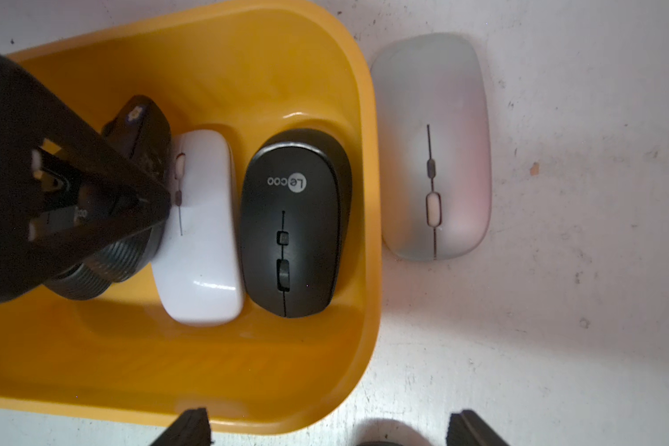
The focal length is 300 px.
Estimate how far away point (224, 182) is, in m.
0.171
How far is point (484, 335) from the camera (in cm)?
16.3
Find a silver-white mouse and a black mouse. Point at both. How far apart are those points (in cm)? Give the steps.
Silver-white mouse: pixel (426, 71), depth: about 15.6 cm
Black mouse: pixel (297, 184), depth: about 15.3 cm
Gap in the image plane: about 8.8 cm
Depth gap = 15.6 - 15.3 = 0.3 cm
Total distance = sqrt(gap in the image plane^2 + depth gap^2) = sqrt(8.8^2 + 0.3^2) = 8.8 cm
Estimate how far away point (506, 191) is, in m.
0.162
